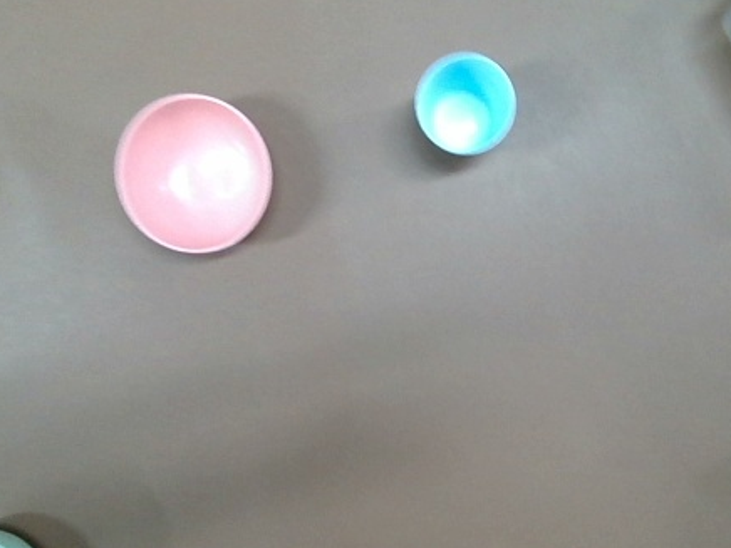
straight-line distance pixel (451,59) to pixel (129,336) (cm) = 40
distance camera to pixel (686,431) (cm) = 59
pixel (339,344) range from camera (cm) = 62
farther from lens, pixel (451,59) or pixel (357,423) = pixel (357,423)
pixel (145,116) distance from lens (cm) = 59
